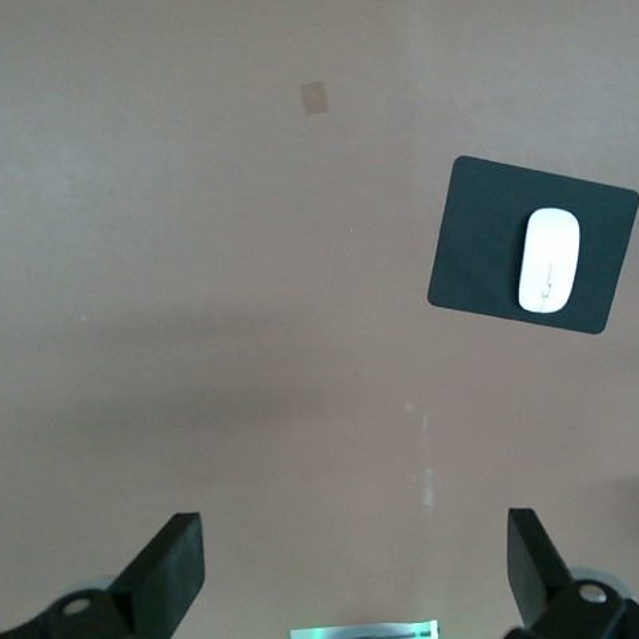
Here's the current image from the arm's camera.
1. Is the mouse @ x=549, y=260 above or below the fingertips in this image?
above
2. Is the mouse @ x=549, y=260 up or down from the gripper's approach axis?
up
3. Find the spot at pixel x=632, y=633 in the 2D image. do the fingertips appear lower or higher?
higher
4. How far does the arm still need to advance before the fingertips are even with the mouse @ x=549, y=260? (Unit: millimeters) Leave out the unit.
398
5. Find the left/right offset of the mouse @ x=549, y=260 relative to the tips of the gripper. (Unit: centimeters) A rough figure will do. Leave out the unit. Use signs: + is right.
18
